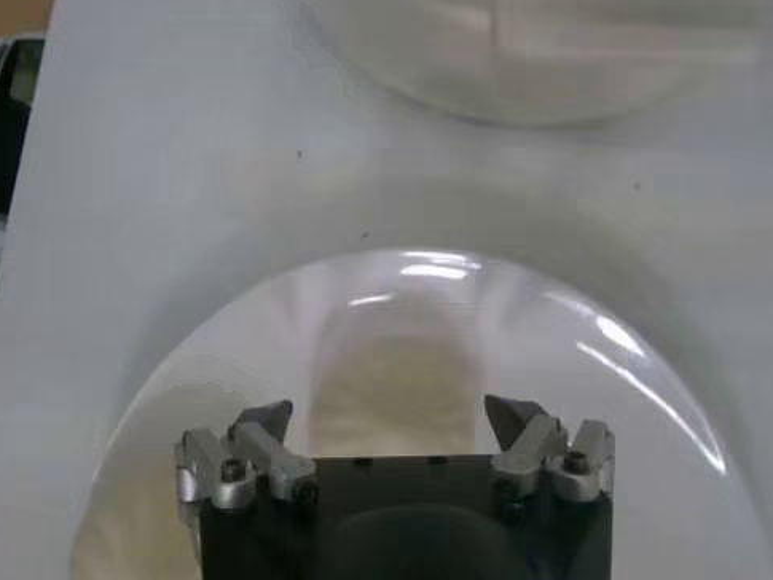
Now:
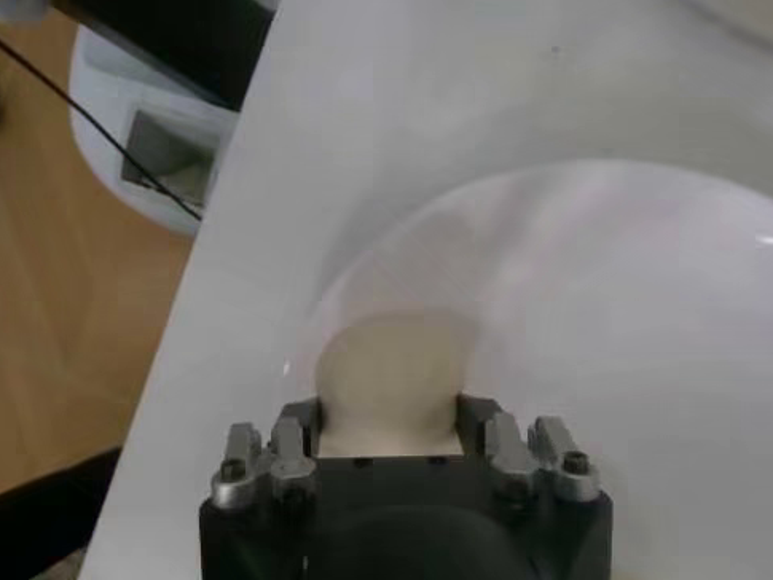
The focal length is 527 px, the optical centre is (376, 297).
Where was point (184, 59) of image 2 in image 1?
out of view
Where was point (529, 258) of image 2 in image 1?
[311, 358]
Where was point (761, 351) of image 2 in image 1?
[540, 393]
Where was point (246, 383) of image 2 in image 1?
[49, 560]
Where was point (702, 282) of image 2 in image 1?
[473, 342]
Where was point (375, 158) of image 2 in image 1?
[146, 289]
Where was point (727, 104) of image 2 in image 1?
[459, 175]
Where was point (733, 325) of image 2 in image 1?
[511, 375]
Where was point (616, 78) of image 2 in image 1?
[358, 170]
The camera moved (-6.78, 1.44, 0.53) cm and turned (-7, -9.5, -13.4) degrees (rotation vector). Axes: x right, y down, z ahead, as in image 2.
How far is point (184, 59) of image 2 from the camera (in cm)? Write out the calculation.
In image 1: out of view, so can't triangulate
Depth by eye ≈ 75.4 cm
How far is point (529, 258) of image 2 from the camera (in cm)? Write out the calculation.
In image 1: (311, 358)
Lens distortion: small
Corrected for the turn = (311, 358) rotated by (7, 9.5, 13.4) degrees = (393, 287)
Shift in x = 393 − 529 = -136 px
Pixels from centre = 393 − 376 = 17 px
Depth = (focal length × move right − pixels from centre × move ahead) / shift = (527 × (-6.78) − 17 × 0.53) / (-136) = (-3573.06 − 9.01) / (-136) = -3582.07 / (-136) = 26.3 cm
